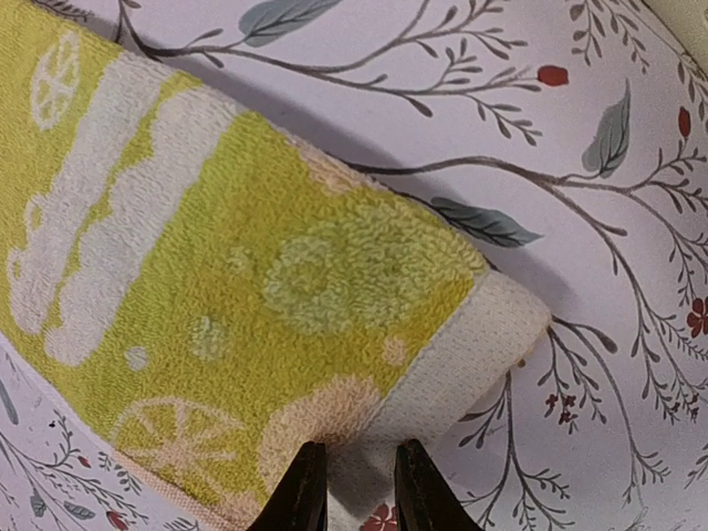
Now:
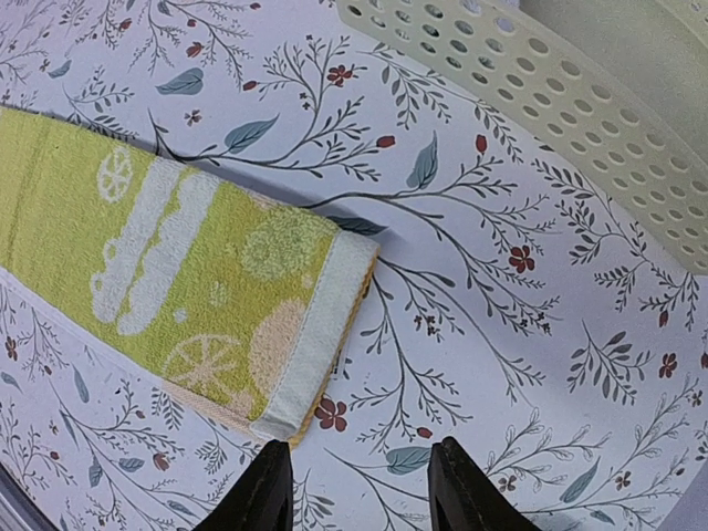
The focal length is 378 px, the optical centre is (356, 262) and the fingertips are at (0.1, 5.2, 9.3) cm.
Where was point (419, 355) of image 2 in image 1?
[537, 450]
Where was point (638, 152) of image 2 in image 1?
out of view
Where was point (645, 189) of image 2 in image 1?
out of view
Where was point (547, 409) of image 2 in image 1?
[654, 510]
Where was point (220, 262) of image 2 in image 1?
[216, 281]
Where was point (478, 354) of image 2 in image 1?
[612, 449]
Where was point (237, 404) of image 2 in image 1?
[233, 509]
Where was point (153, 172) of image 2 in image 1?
[111, 79]
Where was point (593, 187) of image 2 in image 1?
out of view
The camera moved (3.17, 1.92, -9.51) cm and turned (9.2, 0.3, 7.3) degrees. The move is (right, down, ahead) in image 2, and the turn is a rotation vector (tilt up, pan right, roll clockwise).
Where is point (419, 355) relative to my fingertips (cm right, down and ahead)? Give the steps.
In image 1: (537, 450)
Lens distortion: too large to triangulate
Estimated depth ≈ 18.3 cm
Right of the camera ≈ 3.2 cm
Down from the camera ≈ 4.6 cm
From the fingertips = (right, down, depth) - fingertips = (3.2, 4.6, 18.3) - (0.1, 5.2, 9.3) = (3.1, -0.6, 9.0) cm
Between the fingers? no
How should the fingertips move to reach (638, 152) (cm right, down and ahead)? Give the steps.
In image 1: out of view, so can't triangulate
Estimated depth ≈ 12.4 cm
Right of the camera ≈ 12.0 cm
Down from the camera ≈ -4.7 cm
From the fingertips = (right, down, depth) - fingertips = (12.0, -4.7, 12.4) - (0.1, 5.2, 9.3) = (11.9, -9.9, 3.1) cm
Between the fingers? no
